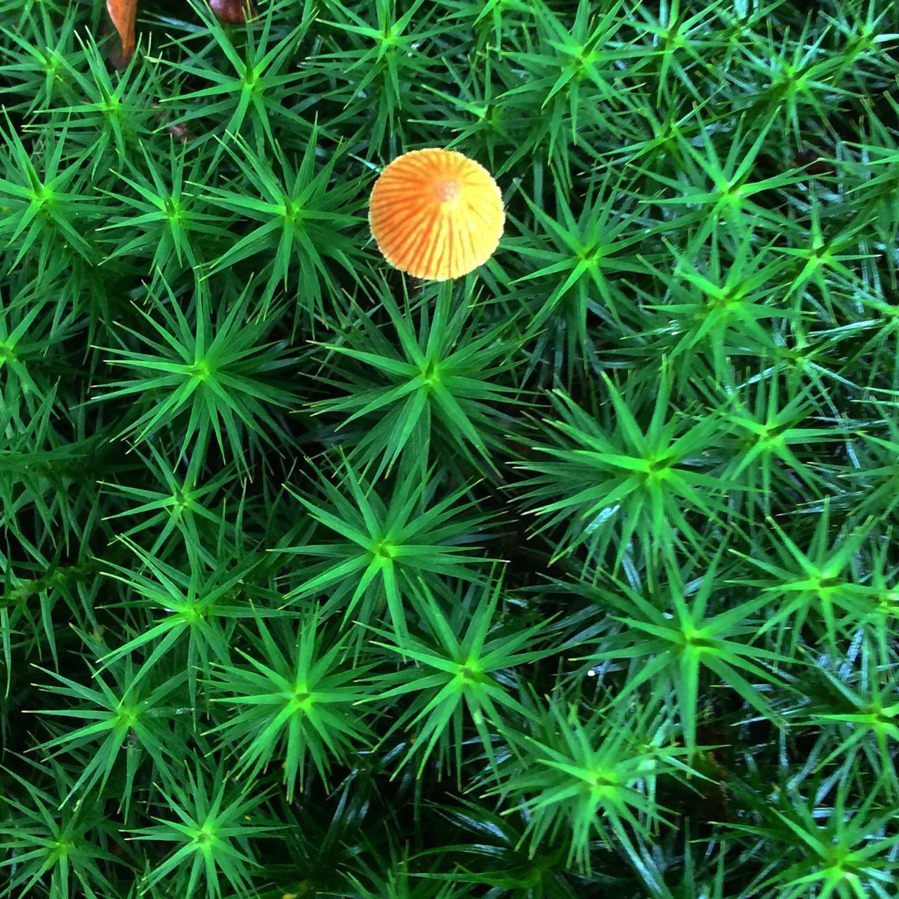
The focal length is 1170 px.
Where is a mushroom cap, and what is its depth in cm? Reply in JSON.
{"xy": [435, 214], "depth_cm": 9.5}
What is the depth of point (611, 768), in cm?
8.8
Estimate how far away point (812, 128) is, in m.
0.11
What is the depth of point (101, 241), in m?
0.10
